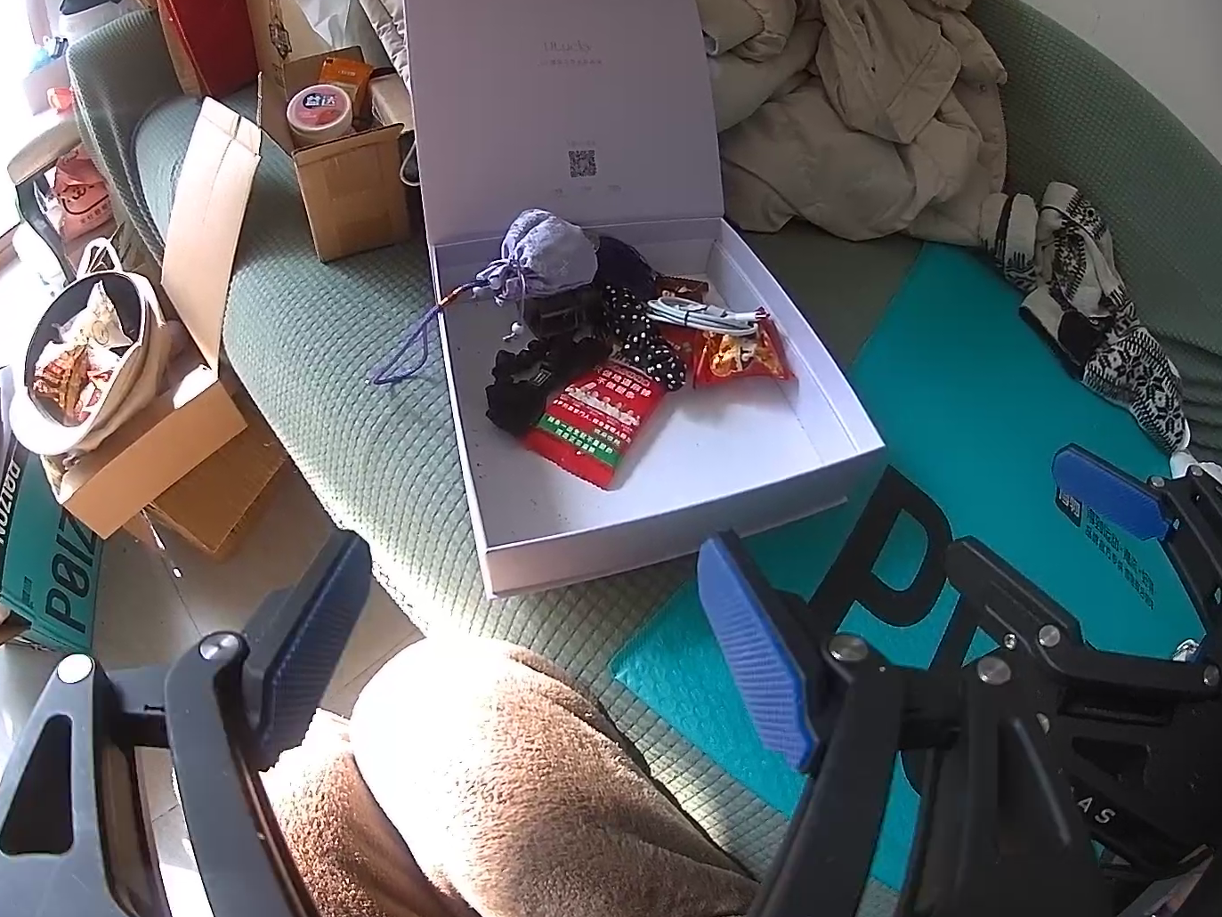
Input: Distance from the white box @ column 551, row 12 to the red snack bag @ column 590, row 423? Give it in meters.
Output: 0.295 meters.
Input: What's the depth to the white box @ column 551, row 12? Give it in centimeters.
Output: 33.4 centimeters.
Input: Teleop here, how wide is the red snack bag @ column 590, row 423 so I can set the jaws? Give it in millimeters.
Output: 55 millimeters.
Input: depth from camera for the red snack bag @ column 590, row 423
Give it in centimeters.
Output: 33.0 centimeters.
